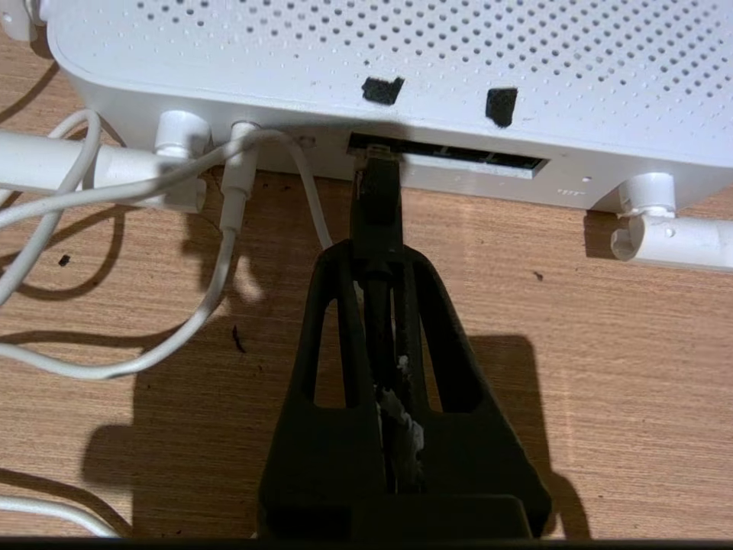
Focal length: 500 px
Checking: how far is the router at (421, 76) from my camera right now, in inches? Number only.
5.0

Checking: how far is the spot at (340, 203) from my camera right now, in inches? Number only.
6.0

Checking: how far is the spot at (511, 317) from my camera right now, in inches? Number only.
5.9

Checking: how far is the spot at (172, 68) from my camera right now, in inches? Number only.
4.7

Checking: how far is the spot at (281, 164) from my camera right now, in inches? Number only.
5.8

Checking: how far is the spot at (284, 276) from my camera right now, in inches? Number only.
5.6

